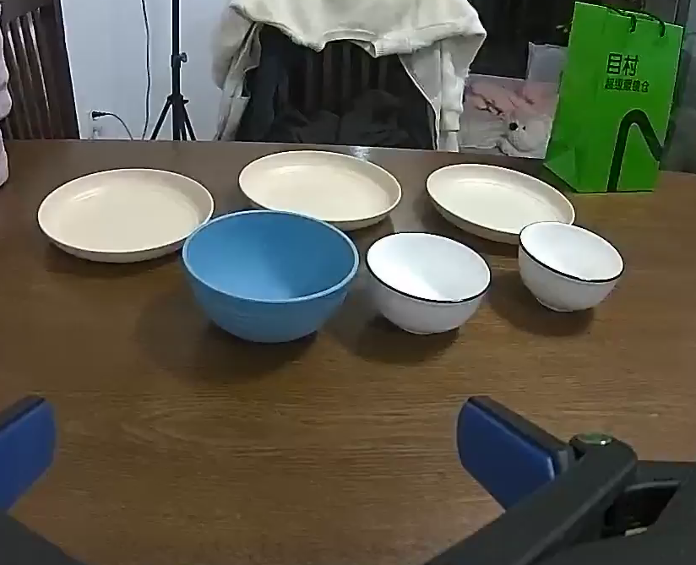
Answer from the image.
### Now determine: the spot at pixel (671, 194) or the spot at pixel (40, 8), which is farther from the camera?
spot at pixel (40, 8)

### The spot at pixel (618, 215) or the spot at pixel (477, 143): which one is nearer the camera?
spot at pixel (618, 215)

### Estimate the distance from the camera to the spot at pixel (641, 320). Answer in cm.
63.5

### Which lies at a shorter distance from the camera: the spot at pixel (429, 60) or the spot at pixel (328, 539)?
spot at pixel (328, 539)

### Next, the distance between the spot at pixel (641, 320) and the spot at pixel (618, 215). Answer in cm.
26.2

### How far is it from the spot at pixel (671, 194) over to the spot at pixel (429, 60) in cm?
83.5

